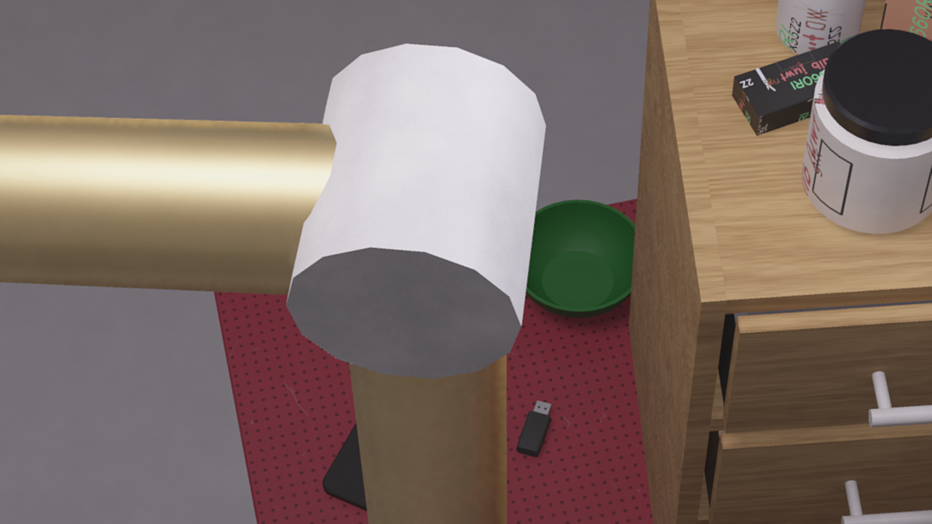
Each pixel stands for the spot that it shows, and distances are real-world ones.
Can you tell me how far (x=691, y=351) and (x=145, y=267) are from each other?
1.510 feet

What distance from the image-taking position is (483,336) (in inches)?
34.82

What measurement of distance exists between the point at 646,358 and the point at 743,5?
0.34 metres

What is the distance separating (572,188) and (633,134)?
0.12m

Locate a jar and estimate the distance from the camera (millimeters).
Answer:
(872, 133), 1151 millimeters

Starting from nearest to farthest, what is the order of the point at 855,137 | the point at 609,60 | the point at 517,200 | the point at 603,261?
the point at 517,200 → the point at 855,137 → the point at 603,261 → the point at 609,60

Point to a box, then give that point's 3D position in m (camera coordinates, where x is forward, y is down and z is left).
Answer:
(780, 89), at (1.265, -0.105, -0.193)

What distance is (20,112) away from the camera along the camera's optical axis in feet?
8.87

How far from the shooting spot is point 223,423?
242.5cm

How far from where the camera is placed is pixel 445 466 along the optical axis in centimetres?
102.1

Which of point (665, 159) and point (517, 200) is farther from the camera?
point (665, 159)

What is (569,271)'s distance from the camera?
172.9cm

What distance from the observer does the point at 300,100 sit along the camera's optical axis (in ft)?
8.86

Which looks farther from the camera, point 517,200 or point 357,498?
point 357,498

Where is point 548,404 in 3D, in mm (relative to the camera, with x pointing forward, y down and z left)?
(1652, 114, -66)

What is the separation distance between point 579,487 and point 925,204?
493 mm

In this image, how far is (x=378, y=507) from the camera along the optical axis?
3.550 ft

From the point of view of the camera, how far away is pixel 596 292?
1.72 m

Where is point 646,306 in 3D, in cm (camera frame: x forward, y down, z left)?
(153.8, 3.3, -13.4)
